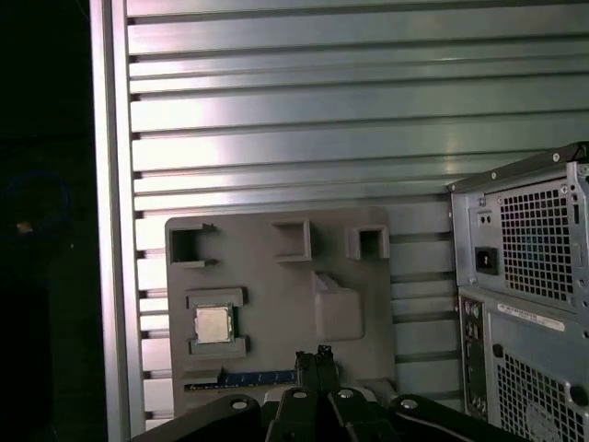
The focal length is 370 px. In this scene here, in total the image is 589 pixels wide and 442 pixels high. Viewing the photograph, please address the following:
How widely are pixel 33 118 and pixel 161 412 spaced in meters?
1.27

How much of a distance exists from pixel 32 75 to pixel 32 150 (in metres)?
0.26

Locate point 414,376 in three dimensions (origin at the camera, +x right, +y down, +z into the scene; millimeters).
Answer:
(120, 151, 362)

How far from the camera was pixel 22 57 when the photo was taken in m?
1.23

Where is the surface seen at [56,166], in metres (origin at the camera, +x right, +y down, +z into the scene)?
(-0.807, -0.201, 1.220)

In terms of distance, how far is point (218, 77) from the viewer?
0.37 meters

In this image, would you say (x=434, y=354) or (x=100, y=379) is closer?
(x=434, y=354)

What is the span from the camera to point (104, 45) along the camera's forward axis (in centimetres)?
36.9

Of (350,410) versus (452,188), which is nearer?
(350,410)

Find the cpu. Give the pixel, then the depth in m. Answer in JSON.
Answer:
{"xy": [213, 325], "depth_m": 0.342}

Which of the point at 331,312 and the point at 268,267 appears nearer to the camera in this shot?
the point at 331,312

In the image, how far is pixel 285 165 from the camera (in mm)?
369

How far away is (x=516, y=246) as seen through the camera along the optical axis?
28.2 cm

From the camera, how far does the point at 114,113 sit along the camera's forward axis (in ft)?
1.22

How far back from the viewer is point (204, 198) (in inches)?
14.44

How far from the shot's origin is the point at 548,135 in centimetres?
37.3

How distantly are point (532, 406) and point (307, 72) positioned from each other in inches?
13.54

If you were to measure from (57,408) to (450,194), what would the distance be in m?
1.40
